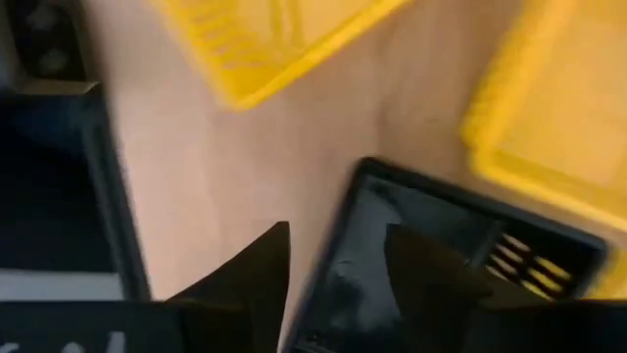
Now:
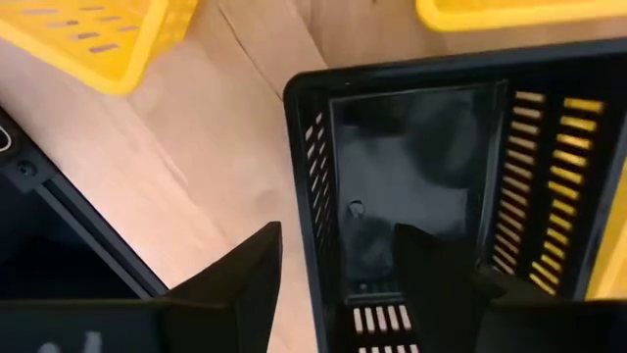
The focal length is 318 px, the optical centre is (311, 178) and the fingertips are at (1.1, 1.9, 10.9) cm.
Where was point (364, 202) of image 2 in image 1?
[353, 263]
